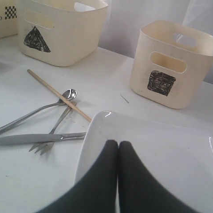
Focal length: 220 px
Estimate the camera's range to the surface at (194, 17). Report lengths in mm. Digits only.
670

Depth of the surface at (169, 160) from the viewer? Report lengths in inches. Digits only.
14.1

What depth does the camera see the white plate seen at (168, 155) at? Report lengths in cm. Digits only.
36.8

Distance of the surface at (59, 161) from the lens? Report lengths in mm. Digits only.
327

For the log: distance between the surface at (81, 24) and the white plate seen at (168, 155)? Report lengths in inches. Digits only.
14.5

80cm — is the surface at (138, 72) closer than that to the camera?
yes

